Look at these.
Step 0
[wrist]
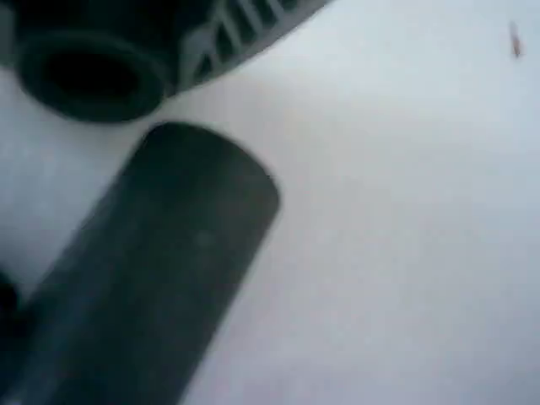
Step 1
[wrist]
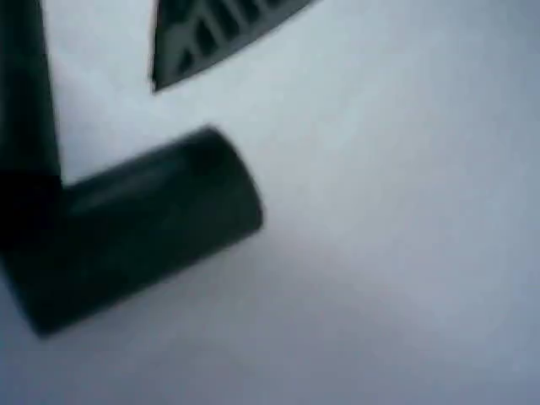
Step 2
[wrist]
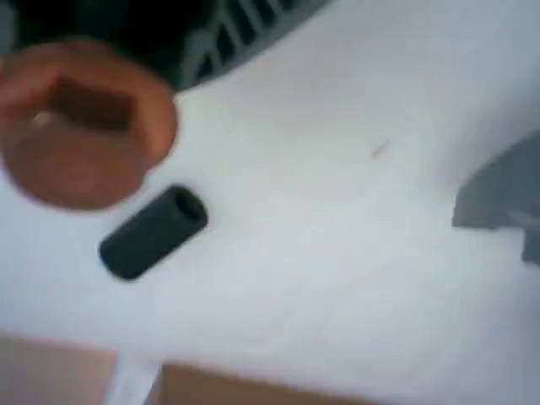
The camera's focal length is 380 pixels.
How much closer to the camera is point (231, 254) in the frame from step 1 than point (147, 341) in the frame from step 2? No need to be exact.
70 mm
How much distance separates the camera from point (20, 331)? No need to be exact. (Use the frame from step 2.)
244 mm
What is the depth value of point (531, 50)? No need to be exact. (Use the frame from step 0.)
108 mm
